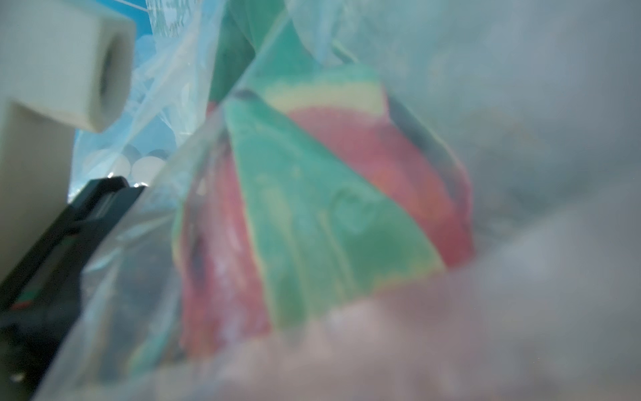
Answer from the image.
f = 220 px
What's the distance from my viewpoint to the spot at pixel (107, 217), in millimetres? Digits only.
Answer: 94
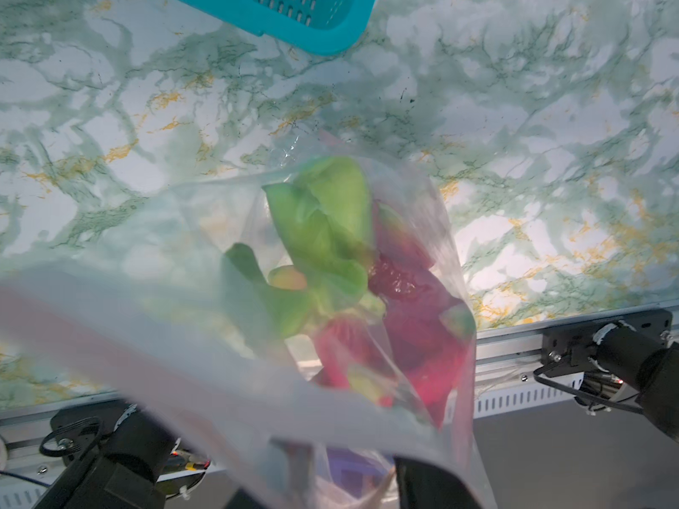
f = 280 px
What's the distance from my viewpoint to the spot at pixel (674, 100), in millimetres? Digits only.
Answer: 332
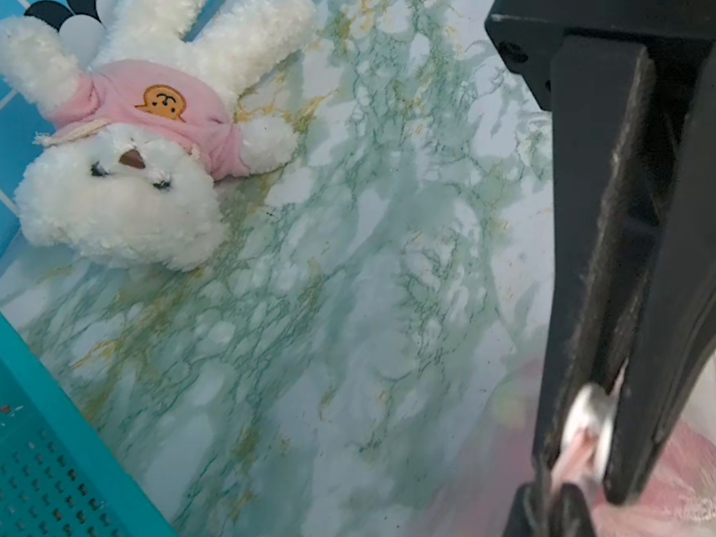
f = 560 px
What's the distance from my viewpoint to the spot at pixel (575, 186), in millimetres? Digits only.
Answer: 103
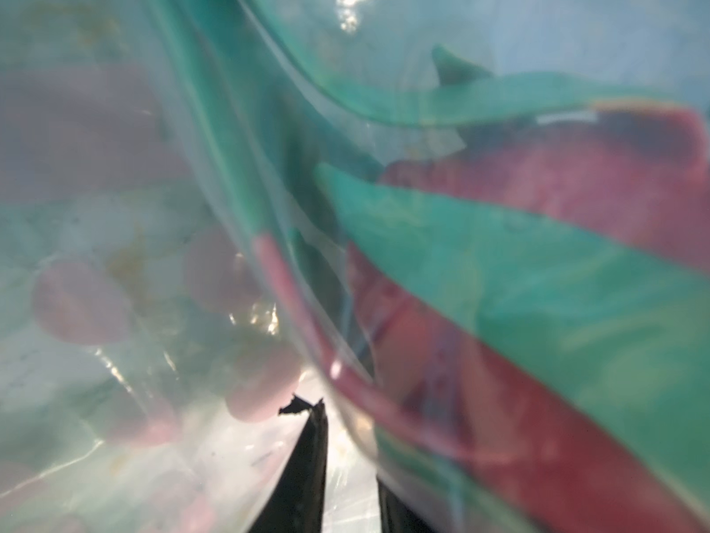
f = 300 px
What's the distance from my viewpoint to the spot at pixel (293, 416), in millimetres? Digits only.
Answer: 121
